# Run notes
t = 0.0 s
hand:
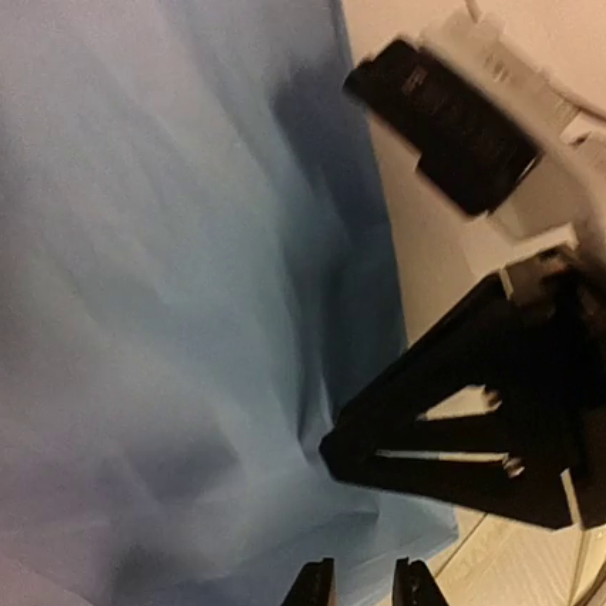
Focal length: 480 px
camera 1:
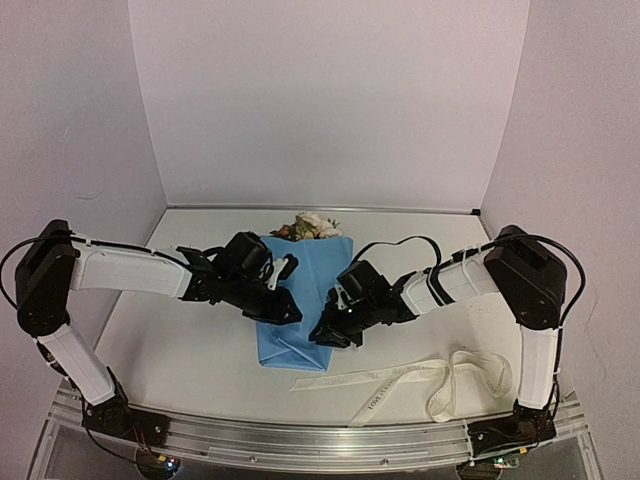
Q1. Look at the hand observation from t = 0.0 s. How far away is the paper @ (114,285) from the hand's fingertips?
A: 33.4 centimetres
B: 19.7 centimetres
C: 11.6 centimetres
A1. C: 11.6 centimetres

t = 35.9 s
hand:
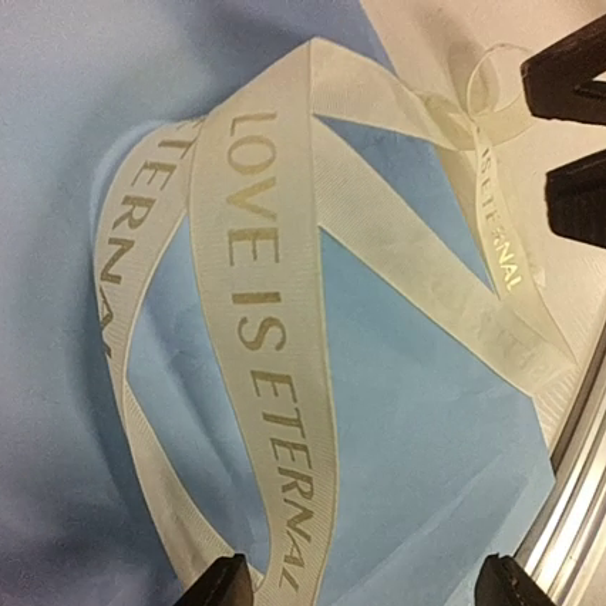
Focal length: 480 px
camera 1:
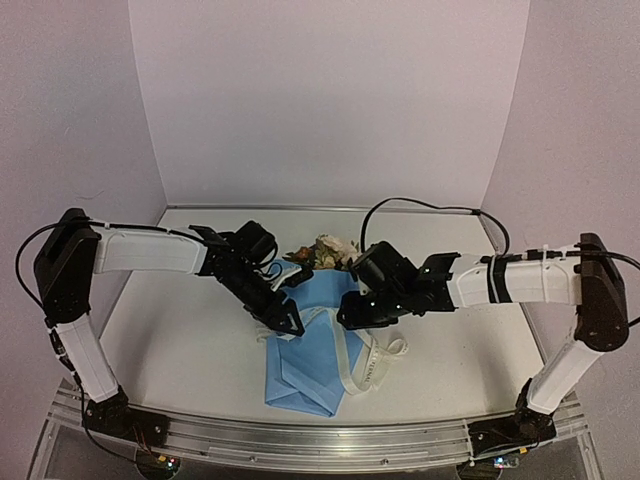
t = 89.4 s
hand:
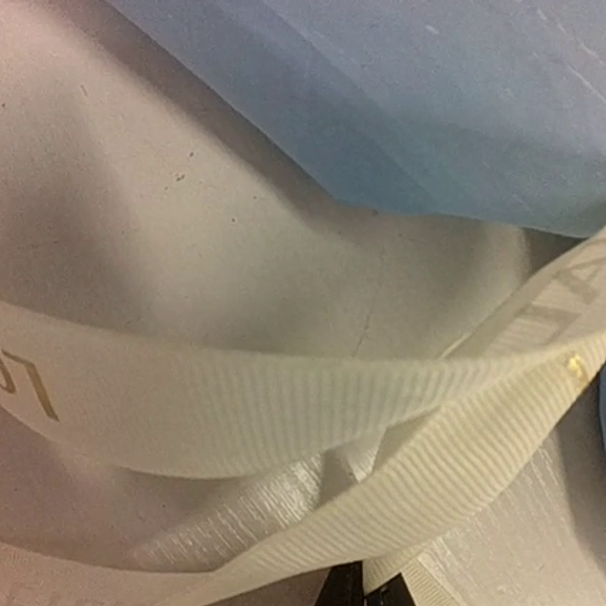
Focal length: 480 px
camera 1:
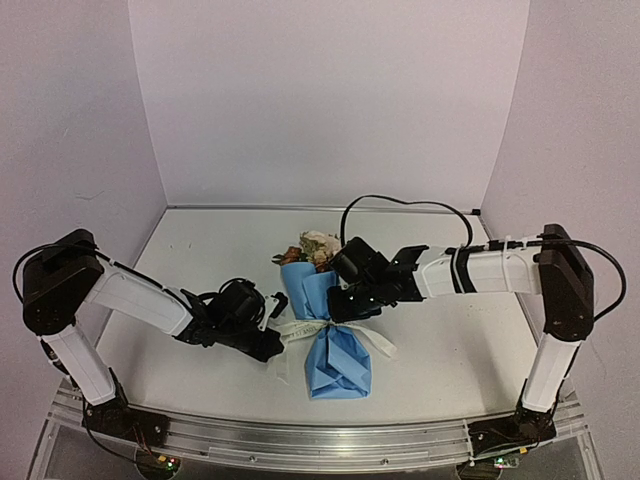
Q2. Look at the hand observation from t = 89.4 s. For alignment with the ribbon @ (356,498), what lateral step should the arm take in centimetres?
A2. left 0.2 centimetres

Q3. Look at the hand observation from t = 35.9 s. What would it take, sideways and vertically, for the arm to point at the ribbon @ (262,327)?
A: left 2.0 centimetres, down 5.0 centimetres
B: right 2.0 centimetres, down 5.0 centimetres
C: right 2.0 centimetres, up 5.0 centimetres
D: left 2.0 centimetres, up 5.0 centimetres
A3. D: left 2.0 centimetres, up 5.0 centimetres

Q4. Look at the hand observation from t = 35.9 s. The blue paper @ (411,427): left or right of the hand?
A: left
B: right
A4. B: right

